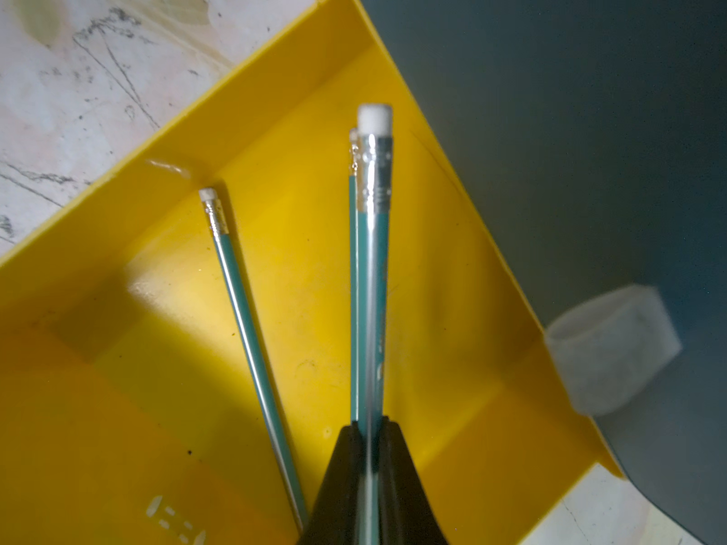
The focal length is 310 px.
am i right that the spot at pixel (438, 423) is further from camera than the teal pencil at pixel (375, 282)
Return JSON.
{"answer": true}

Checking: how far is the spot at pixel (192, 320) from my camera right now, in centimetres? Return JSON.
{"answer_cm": 14.1}

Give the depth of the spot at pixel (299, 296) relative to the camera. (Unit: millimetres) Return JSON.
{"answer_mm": 149}

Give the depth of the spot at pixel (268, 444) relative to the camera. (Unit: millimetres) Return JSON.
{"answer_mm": 156}

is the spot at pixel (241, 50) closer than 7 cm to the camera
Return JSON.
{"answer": false}

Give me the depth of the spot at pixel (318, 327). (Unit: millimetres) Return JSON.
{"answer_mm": 153}

